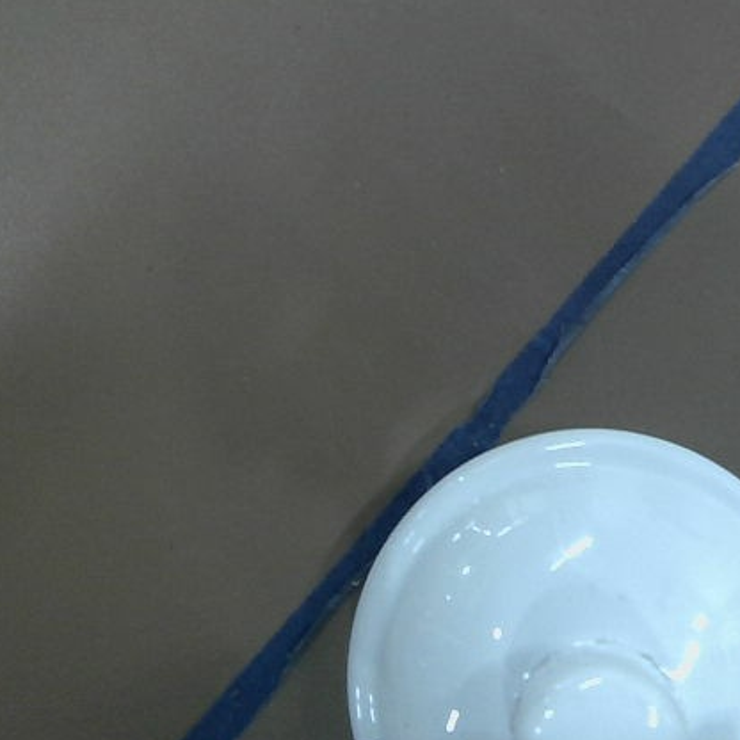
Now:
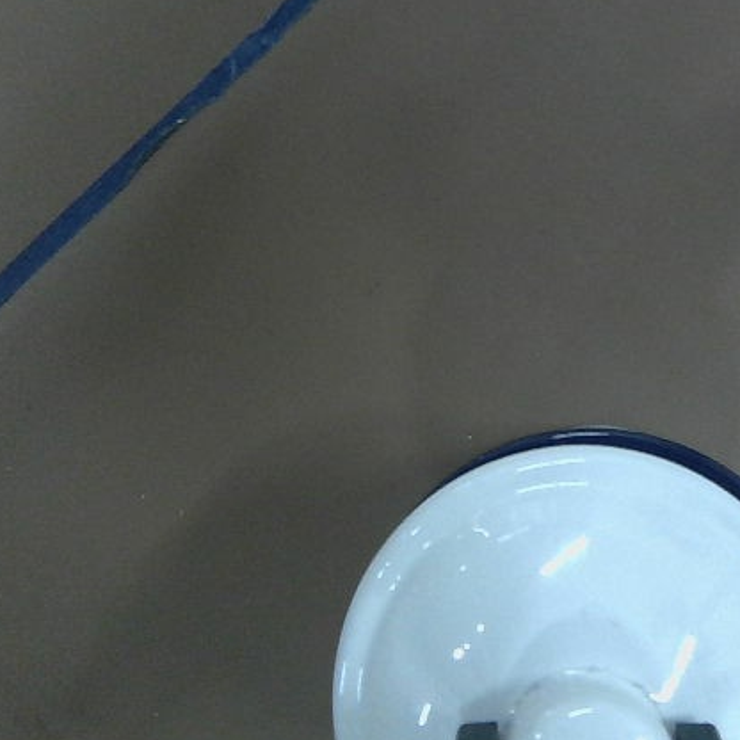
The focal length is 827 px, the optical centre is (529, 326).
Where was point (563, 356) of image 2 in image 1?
out of view
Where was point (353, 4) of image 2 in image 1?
[613, 388]
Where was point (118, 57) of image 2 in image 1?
[244, 500]
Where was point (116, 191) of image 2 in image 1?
[266, 718]
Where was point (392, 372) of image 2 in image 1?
out of view
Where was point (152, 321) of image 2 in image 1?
out of view
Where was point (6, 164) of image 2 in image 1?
[79, 686]
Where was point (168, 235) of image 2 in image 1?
out of view
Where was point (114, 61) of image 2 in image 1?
[238, 506]
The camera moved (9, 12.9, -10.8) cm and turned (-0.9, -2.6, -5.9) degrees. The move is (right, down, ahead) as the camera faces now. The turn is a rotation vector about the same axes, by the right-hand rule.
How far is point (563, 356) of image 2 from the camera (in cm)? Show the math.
In image 1: out of view, so can't triangulate
Depth ≈ 28.5 cm
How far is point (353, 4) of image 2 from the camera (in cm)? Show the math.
In image 1: (613, 388)
Lens distortion: small
With the camera's turn undone = (613, 388) rotated by (0.9, 2.6, 5.9) degrees = (645, 386)
Parallax in y = 386 − 4 = 382 px
Pixels from centre = 386 − 326 = 60 px
Depth = (focal length × move down − pixels from centre × move ahead) / parallax = (827 × 12.9 − 60 × (-10.8)) / 382 = (10668.3 − (-648)) / 382 = 11316.3 / 382 = 29.6 cm
